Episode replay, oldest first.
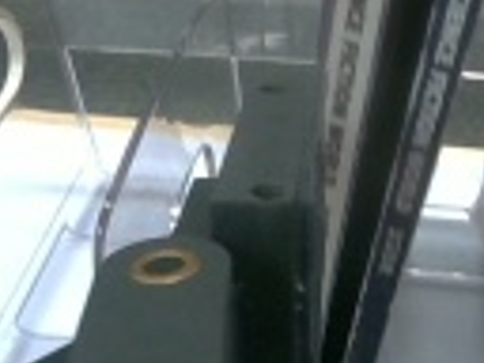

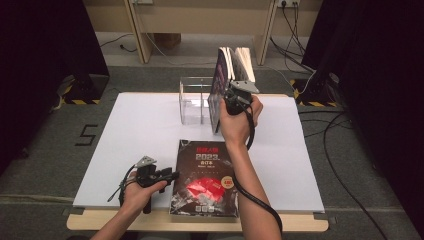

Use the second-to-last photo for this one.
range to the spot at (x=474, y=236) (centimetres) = 38.6
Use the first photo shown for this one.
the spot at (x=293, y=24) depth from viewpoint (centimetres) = 34.6
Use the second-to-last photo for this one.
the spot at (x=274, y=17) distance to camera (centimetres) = 34.6
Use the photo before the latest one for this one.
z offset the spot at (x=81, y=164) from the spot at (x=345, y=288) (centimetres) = 27.0
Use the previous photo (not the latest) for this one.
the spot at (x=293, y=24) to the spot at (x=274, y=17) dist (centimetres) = 0.9
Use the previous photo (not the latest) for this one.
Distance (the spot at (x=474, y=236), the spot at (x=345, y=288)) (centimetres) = 24.6
